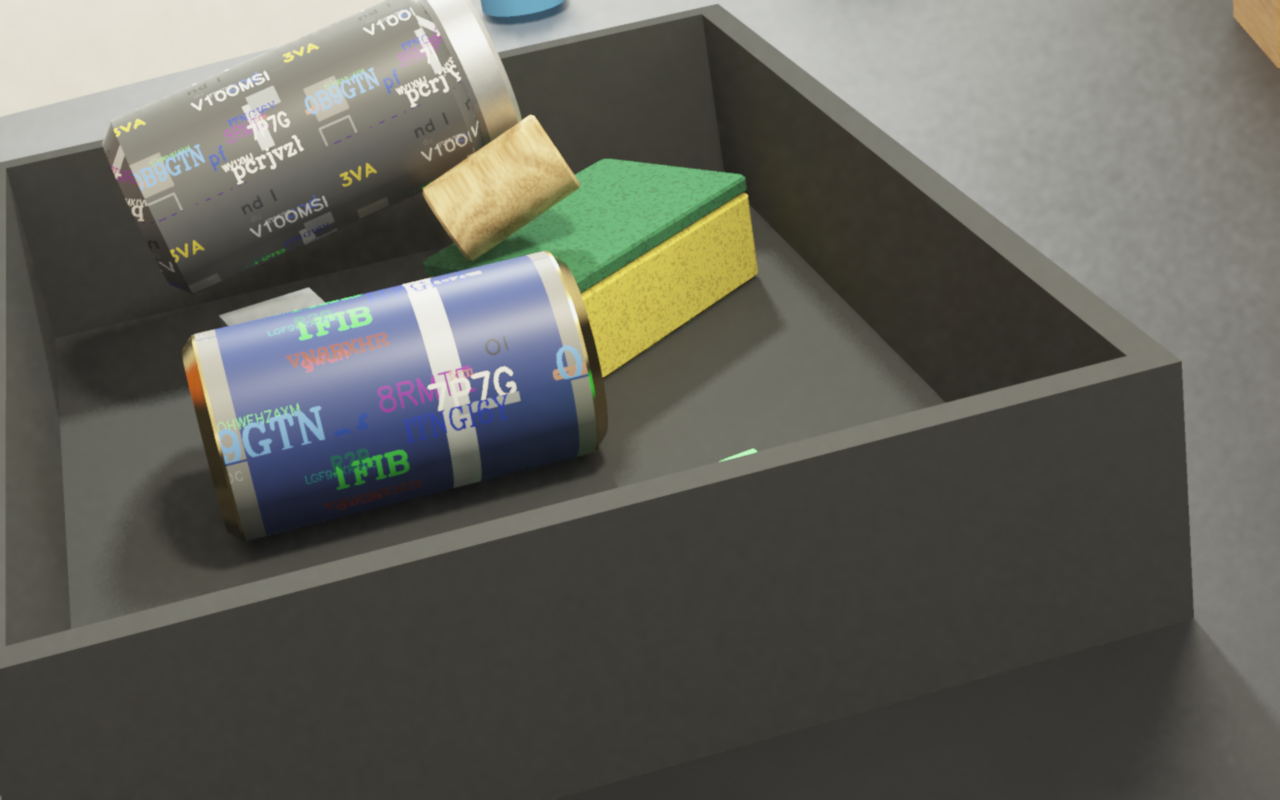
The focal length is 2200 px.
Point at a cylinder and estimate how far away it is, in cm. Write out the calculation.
Position in the image: (500, 188)
Edges: (444, 227), (556, 150)
Apparent span = √((556 - 444)² + (227 - 150)²) = 136 px
True span ≈ 4.6 cm
Depth = focal length · true span / apparent span = 2200 · 4.6 / 136 = 74.4 cm
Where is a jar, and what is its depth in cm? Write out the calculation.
Position in the image: (309, 137)
Edges: (134, 215), (496, 53)
Apparent span = √((496 - 134)² + (215 - 53)²) = 397 px
True span ≈ 13.4 cm
Depth = focal length · true span / apparent span = 2200 · 13.4 / 397 = 74.3 cm
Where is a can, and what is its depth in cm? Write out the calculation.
Position in the image: (396, 394)
Edges: (203, 441), (594, 344)
Apparent span = √((594 - 203)² + (441 - 344)²) = 403 px
True span ≈ 12.1 cm
Depth = focal length · true span / apparent span = 2200 · 12.1 / 403 = 66.1 cm
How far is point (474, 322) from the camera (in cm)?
66.8
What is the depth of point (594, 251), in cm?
75.8
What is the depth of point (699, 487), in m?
0.52
